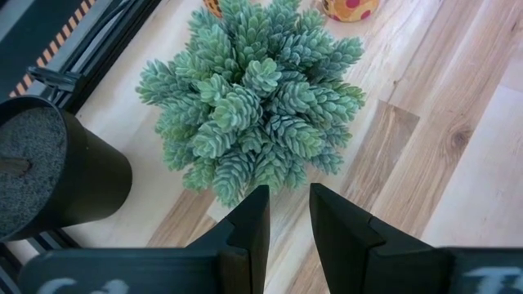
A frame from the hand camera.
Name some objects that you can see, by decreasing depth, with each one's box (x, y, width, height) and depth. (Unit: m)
- black plant pot: [0, 96, 132, 145], 0.233 m
- green succulent plant: [136, 0, 228, 207], 0.145 m

